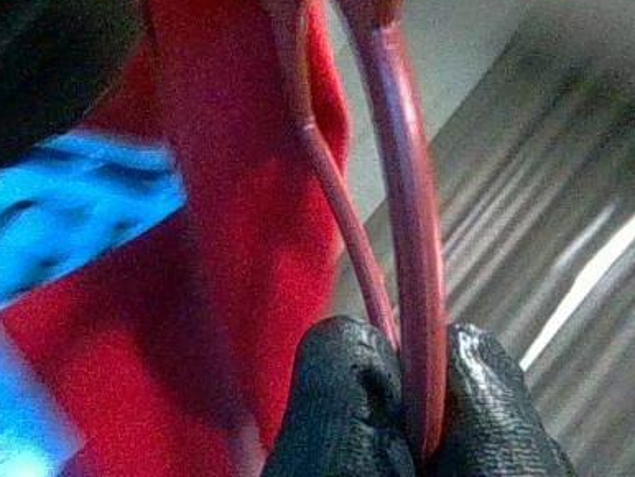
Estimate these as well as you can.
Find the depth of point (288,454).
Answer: Point (288,454) is at a depth of 0.066 metres.
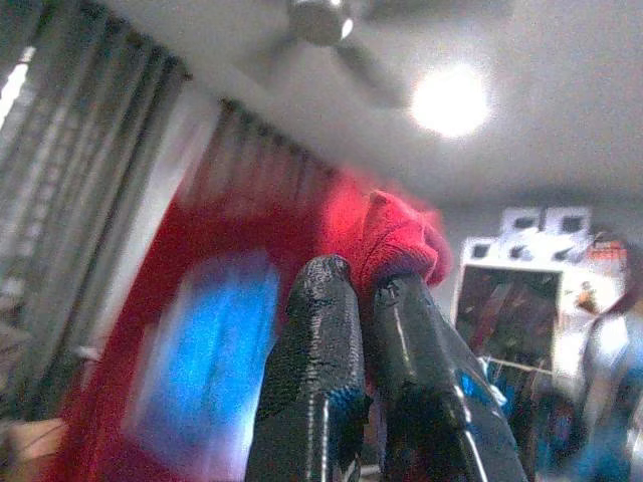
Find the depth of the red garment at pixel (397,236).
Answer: The red garment at pixel (397,236) is at a depth of 0.085 metres.
